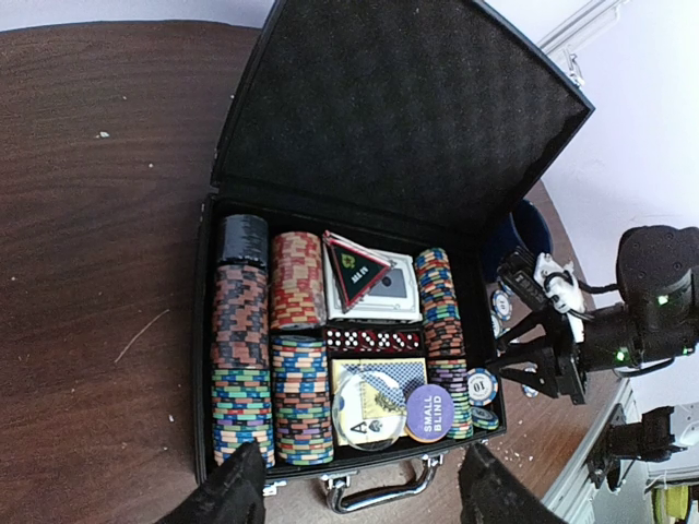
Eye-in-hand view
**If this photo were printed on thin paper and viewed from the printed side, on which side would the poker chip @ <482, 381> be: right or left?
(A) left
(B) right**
(B) right

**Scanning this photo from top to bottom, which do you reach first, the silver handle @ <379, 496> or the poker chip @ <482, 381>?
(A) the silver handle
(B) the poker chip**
(B) the poker chip

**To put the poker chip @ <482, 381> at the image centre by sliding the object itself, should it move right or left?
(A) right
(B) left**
(B) left

